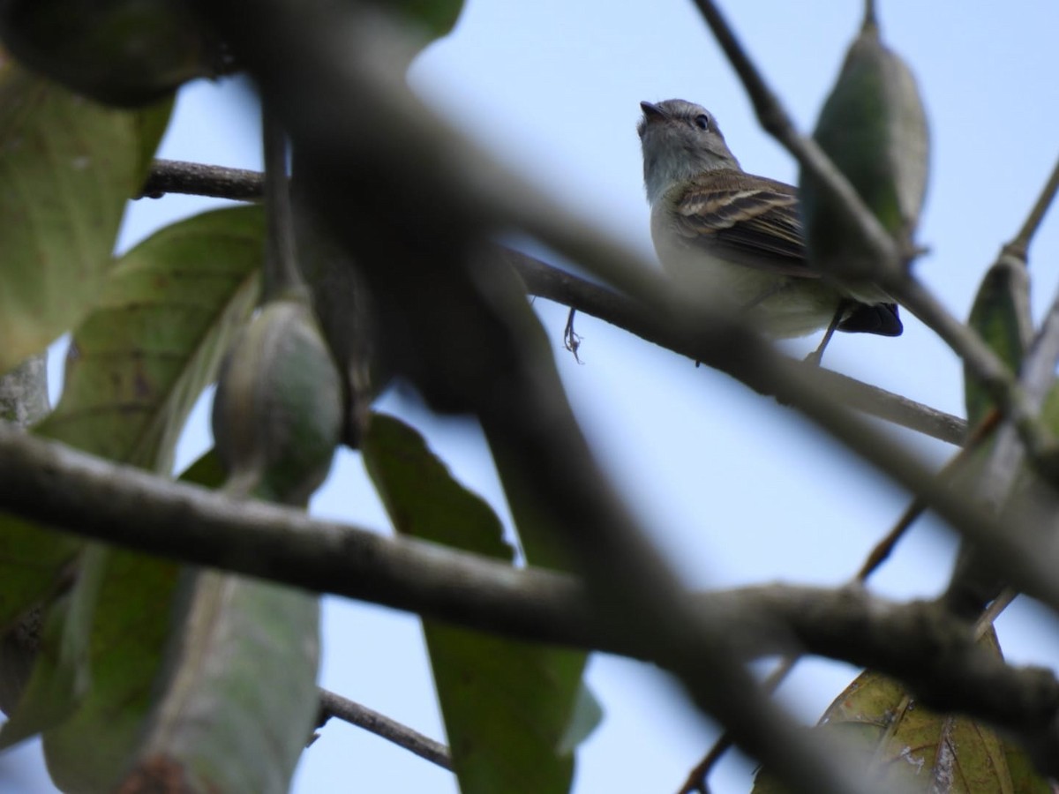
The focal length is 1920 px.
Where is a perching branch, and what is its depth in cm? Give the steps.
Pixel: (605, 306)
Edges: (161, 160), (962, 427)
Span in pixels = √((962 - 161)² + (427 - 160)²) = 844 px
Physical span ≈ 29.5 cm
Distance = focal length · physical span / span in pixels = 1920 · 29.5 / 844 = 67.1 cm
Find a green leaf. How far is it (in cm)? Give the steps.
Pixel: (159, 338)
Edges: (89, 450), (250, 206)
Span in pixels = √((250 - 89)² + (450 - 206)²) = 292 px
Physical span ≈ 7.6 cm
Distance = focal length · physical span / span in pixels = 1920 · 7.6 / 292 = 50.0 cm
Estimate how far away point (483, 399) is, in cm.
29.6
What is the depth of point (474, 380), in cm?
29.5
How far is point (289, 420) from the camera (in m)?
0.383
